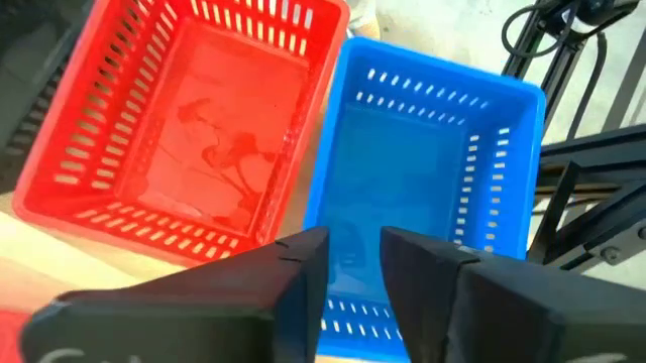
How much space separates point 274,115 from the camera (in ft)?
0.763

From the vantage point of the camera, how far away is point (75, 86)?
151 mm

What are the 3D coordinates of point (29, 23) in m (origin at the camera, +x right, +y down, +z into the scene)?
(-0.186, -0.101, 0.204)

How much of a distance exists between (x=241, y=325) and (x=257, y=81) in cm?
22.0

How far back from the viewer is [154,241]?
6.40 inches

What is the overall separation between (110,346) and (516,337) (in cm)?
5.2

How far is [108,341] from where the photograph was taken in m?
0.036

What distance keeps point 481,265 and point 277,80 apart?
0.679 feet

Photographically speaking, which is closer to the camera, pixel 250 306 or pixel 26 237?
pixel 250 306

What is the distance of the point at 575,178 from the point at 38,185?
0.969 ft

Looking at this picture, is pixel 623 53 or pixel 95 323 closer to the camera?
pixel 95 323

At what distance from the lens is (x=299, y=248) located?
0.237 feet

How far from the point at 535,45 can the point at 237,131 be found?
0.348 m

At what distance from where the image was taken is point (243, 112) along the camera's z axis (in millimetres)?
231

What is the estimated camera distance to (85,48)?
0.492 feet

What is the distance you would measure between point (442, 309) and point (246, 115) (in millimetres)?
196

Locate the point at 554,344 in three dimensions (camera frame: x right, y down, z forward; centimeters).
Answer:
(2.8, 1.9, 3.9)

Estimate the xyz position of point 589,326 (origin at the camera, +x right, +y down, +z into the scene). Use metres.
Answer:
(0.031, 0.017, 0.038)

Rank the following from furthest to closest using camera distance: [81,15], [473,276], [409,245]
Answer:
[81,15], [409,245], [473,276]

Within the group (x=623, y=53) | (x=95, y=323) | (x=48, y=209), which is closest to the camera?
(x=95, y=323)

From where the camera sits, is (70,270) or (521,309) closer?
(521,309)

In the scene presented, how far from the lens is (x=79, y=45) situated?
0.493 ft

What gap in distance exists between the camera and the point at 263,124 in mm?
232
